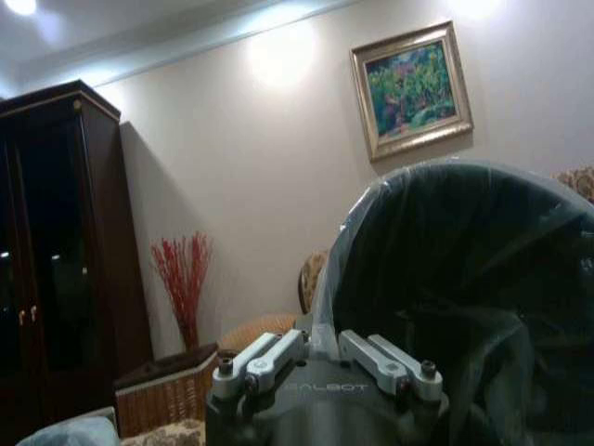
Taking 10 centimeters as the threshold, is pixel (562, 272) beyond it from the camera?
yes
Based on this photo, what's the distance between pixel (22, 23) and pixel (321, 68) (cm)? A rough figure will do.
Around 207 centimeters, point to point.
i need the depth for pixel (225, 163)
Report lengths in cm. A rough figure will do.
Somewhere near 230 centimeters.
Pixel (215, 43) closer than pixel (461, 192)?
no
